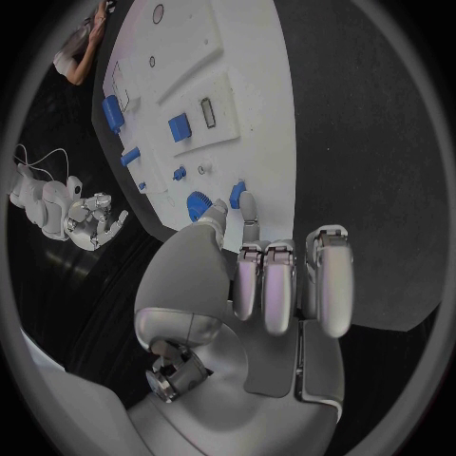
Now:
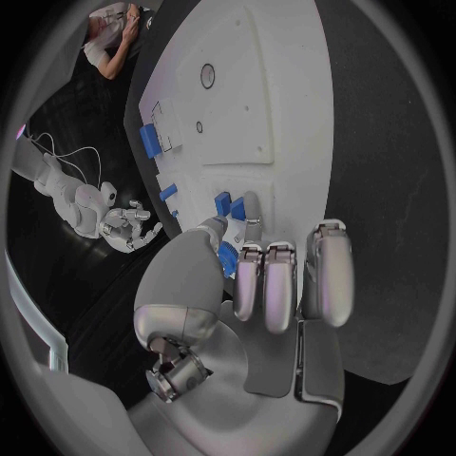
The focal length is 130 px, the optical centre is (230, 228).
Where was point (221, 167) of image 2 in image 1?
[176, 93]
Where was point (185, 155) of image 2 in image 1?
[144, 107]
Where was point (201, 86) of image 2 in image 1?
[153, 24]
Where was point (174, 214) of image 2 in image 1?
[141, 187]
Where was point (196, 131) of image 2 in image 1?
[149, 68]
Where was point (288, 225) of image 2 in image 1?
[255, 118]
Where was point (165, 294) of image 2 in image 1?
moved
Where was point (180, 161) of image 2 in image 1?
[141, 118]
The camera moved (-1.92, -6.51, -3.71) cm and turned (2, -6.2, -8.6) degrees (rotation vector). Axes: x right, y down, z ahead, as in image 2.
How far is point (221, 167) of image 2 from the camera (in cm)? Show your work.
In image 1: (176, 93)
Lens distortion: too large to triangulate
Estimated depth ≈ 15.7 cm
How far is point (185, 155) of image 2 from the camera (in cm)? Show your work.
In image 1: (144, 107)
Lens distortion: too large to triangulate
Estimated depth ≈ 19.7 cm
